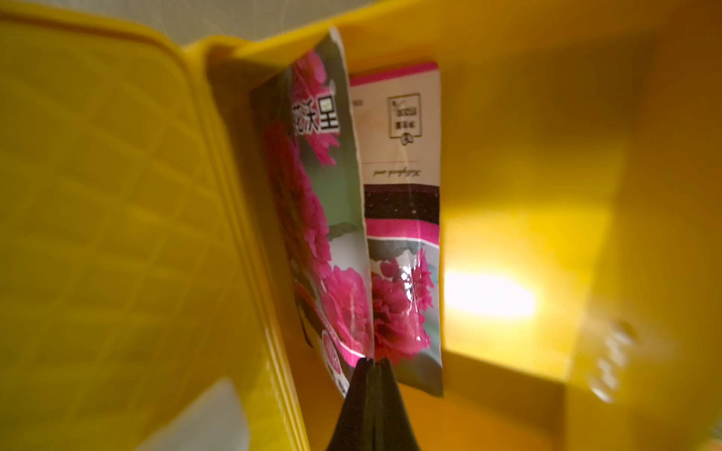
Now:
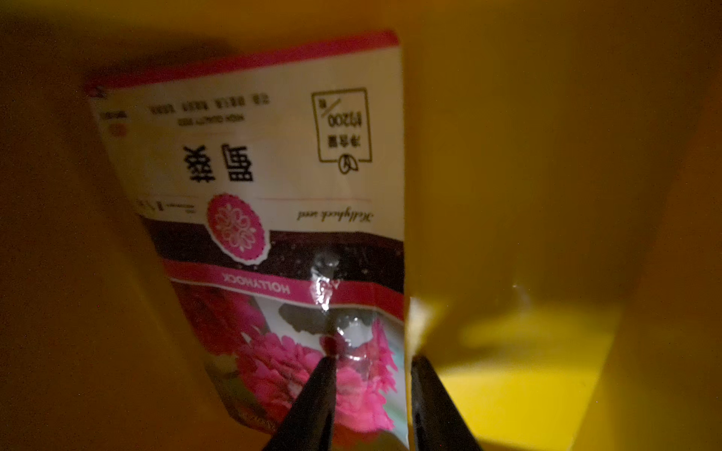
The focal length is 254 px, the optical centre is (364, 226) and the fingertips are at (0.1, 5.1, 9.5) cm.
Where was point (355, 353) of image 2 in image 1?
[405, 279]
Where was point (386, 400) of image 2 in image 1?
[425, 318]
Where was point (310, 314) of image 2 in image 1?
[376, 244]
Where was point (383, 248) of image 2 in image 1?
[426, 193]
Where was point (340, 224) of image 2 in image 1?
[399, 178]
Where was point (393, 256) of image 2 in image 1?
[432, 198]
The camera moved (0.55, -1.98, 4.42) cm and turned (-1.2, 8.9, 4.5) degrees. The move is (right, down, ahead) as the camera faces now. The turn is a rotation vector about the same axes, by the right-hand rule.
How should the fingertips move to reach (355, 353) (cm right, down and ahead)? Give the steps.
Match in image 1: (405, 279)
Lens distortion: small
Without the rotation = (405, 279) rotated by (1.2, -8.9, -4.5) degrees = (369, 271)
Parallax in y = 271 − 353 = -82 px
Pixels from centre = 271 − 226 = 45 px
Depth = (focal length × move down − pixels from centre × move ahead) / parallax = (254 × (-1.98) − 45 × 4.42) / (-82) = (-502.92 − 198.9) / (-82) = -701.82 / (-82) = 8.6 cm
Right of the camera ≈ -0.3 cm
Down from the camera ≈ 4.0 cm
From the fingertips = (right, down, depth) − fingertips = (-0.3, 4.0, 8.6) − (0.1, 5.1, 9.5) = (-0.4, -1.1, -0.9) cm
Would the fingertips close on that exact spot? maybe
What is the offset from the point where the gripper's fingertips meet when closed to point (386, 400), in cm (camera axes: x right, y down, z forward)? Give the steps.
Match in image 1: (425, 318)
Lens distortion: small
Without the rotation = (425, 318) rotated by (1.2, -8.9, -4.5) degrees = (391, 306)
Parallax in y = 306 − 400 = -94 px
Pixels from centre = 306 − 226 = 80 px
Depth = (focal length × move down − pixels from centre × move ahead) / parallax = (254 × (-1.98) − 80 × 4.42) / (-94) = (-502.92 − 353.6) / (-94) = -856.52 / (-94) = 9.1 cm
Right of the camera ≈ 0.8 cm
Down from the camera ≈ 5.8 cm
From the fingertips = (right, down, depth) − fingertips = (0.8, 5.8, 9.1) − (0.1, 5.1, 9.5) = (0.7, 0.7, -0.4) cm
Would the fingertips close on that exact spot? yes
